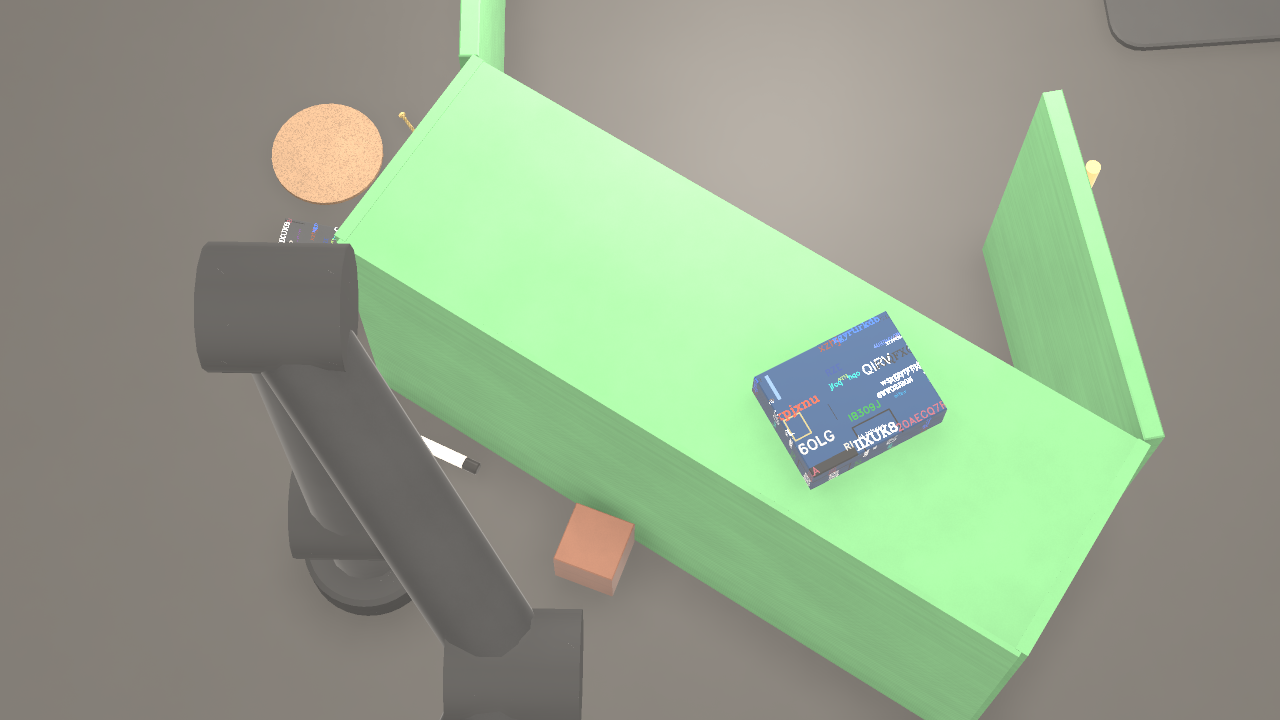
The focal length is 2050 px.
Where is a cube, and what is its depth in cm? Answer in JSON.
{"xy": [594, 549], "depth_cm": 151.5}
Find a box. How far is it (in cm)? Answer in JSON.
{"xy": [848, 399], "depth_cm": 129.9}
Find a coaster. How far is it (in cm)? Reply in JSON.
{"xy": [327, 154], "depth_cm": 168.0}
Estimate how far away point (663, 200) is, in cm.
137.8
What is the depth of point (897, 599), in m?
1.310
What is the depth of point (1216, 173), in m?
1.682
